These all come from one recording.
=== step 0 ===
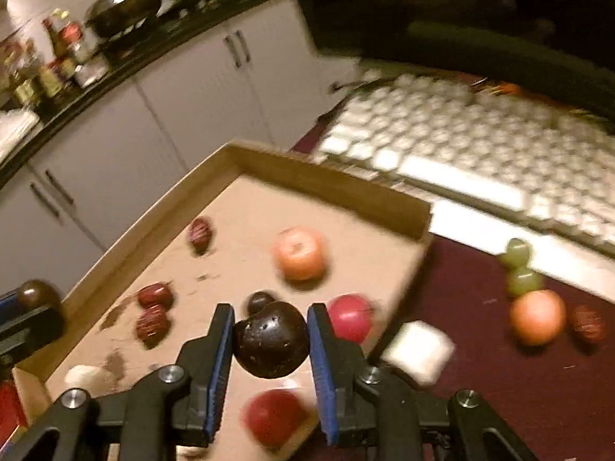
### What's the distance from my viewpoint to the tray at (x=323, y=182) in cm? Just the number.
25.2

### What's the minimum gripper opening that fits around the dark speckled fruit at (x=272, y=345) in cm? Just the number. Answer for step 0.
2.7

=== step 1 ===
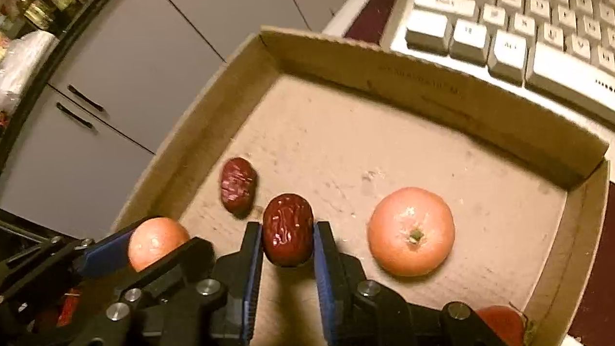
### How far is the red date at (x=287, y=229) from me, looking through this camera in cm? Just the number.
11.4

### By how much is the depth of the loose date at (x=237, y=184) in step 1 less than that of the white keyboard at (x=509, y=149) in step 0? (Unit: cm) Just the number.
4.8

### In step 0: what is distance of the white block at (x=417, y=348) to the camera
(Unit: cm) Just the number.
15.1

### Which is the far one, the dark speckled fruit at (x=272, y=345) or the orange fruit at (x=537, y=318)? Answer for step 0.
orange fruit

